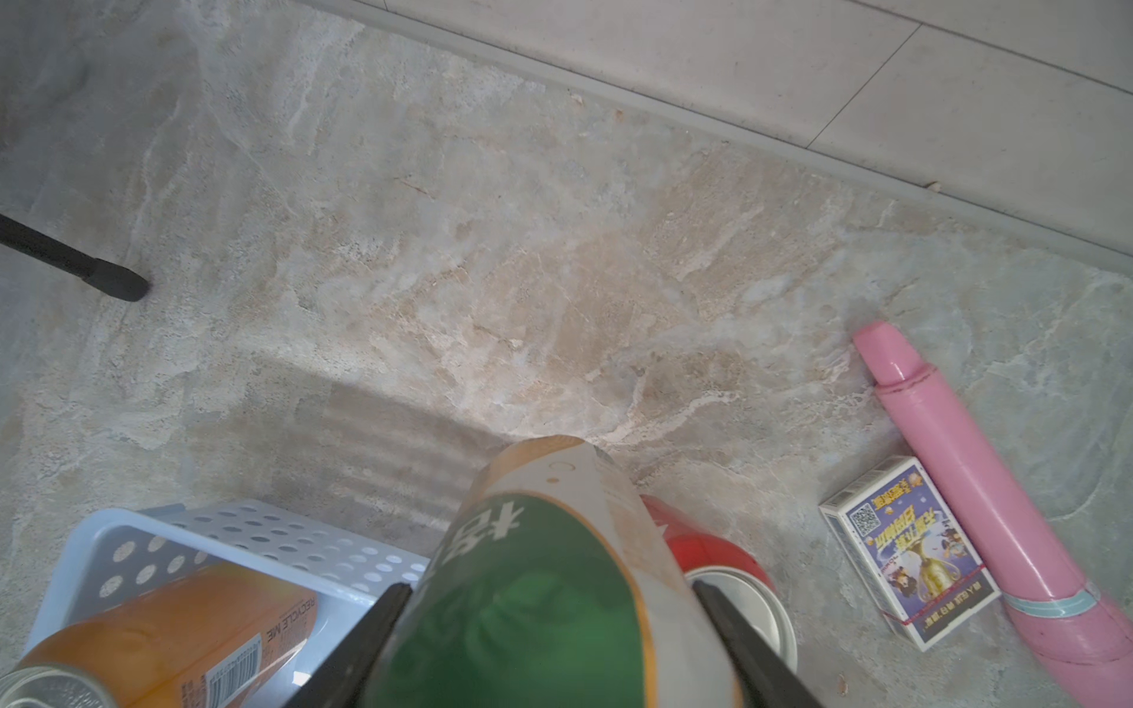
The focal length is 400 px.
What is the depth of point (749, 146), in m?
0.284
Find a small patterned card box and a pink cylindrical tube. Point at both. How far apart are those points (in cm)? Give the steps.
Small patterned card box: at (907, 551), depth ≈ 23.6 cm
Pink cylindrical tube: at (981, 491), depth ≈ 23.2 cm
Difference across the image ≈ 5.2 cm
Depth difference = 23.6 − 23.2 = 0.4 cm
Distance = √(difference across the image² + depth difference²) = √(5.2² + 0.4²) = 5.2 cm
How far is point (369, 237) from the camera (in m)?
0.274
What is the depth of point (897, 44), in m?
0.205
